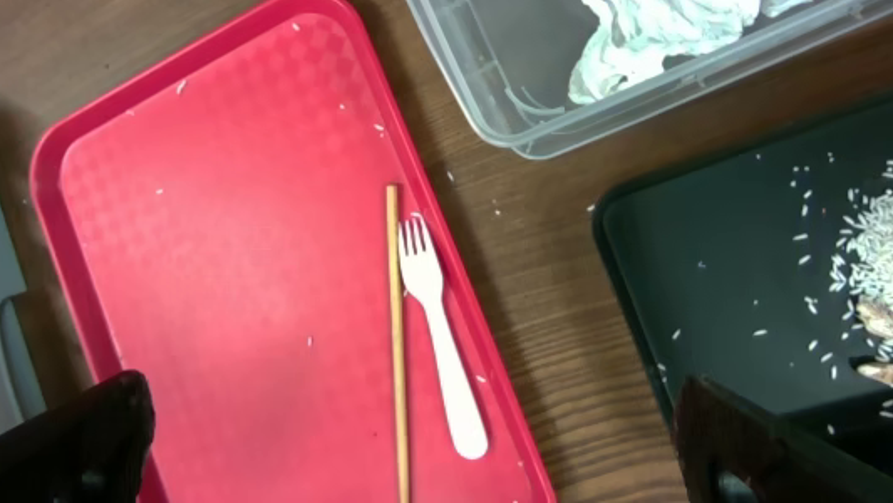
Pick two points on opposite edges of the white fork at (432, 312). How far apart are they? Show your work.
True span ≈ 15.9 cm
Opposite edges: (406, 222), (476, 459)
Apparent span = sqrt((476 - 406)^2 + (459 - 222)^2) = 247 px
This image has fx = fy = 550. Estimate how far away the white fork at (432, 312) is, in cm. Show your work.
Distance from the camera = focal length * true span / apparent span = 550 * 15.9 / 247 = 35.4 cm
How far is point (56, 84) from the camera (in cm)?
44.1
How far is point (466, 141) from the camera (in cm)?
35.6
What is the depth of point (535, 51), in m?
0.340
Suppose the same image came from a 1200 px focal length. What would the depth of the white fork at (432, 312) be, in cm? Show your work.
Distance from the camera = focal length * true span / apparent span = 1200 * 15.9 / 247 = 77.2 cm
